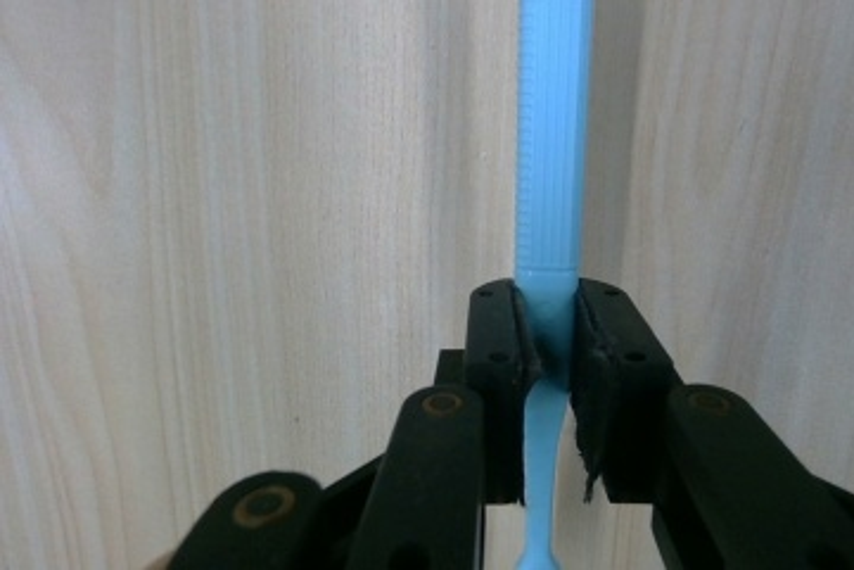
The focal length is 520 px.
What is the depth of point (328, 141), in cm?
14.5
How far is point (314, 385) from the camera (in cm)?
16.1
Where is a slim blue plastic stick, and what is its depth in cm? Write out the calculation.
Location: (561, 203)
Endpoints: (517, 284), (574, 285)
Size in the image = √((574 − 517)² + (285 − 284)²) = 57 px
Real size ≈ 1.0 cm
Distance = focal length × real size / size in the image = 520 × 1.0 / 57 = 9.1 cm
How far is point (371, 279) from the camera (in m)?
0.152
